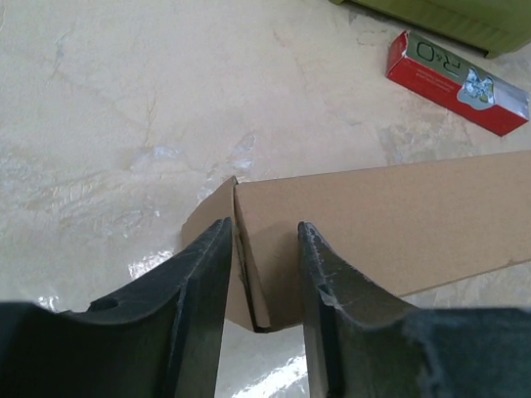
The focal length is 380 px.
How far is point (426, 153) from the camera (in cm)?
45.0
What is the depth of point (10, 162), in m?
0.300
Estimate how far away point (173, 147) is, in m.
0.349
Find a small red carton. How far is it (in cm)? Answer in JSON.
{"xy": [455, 86], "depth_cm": 45.4}
